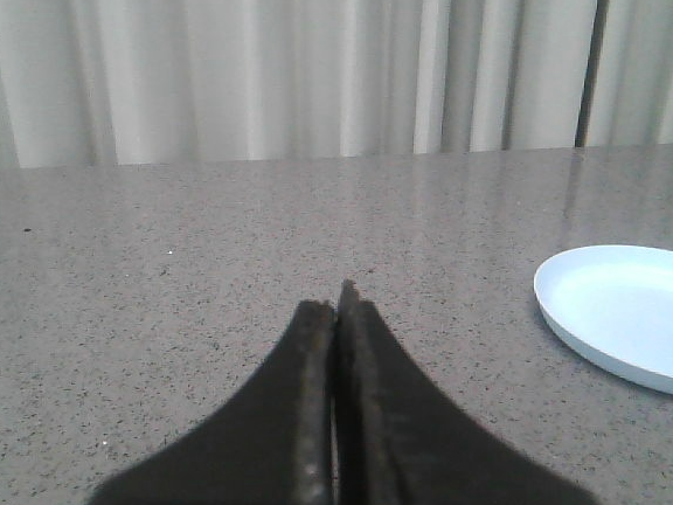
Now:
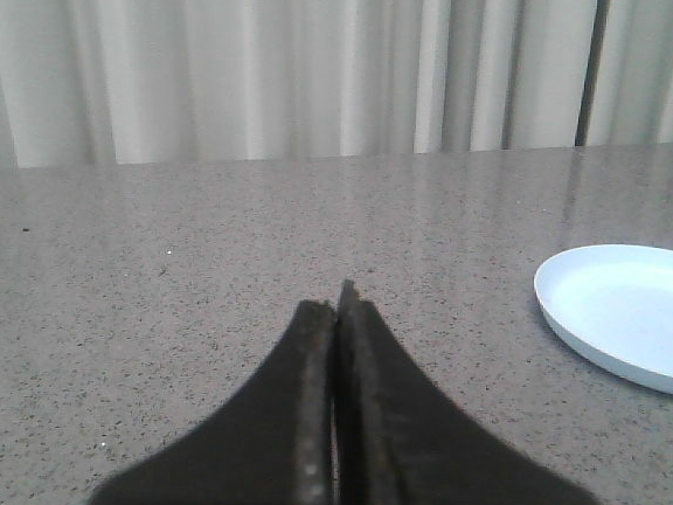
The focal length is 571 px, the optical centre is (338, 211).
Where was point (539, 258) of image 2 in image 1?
[538, 259]
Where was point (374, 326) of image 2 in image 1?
on the gripper
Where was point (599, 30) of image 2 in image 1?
[599, 32]
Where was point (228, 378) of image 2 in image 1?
[229, 377]
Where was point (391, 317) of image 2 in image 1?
[392, 317]
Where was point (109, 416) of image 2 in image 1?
[110, 415]
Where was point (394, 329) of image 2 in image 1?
[394, 329]
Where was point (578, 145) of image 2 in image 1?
[578, 146]
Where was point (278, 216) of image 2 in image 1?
[279, 217]
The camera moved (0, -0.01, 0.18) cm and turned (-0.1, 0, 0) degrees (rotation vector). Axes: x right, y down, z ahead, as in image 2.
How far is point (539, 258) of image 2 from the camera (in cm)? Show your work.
In image 1: (538, 259)
Lens distortion: small
Without the rotation = (538, 259) rotated by (0.1, 0, 0) degrees = (538, 258)
Shift in x = 538 - 539 = -1 px, too small to triangulate
Depth by eye ≈ 52.2 cm
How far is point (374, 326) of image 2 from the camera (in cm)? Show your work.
In image 1: it moves with the camera, so can't triangulate
Depth by eye ≈ 10.7 cm
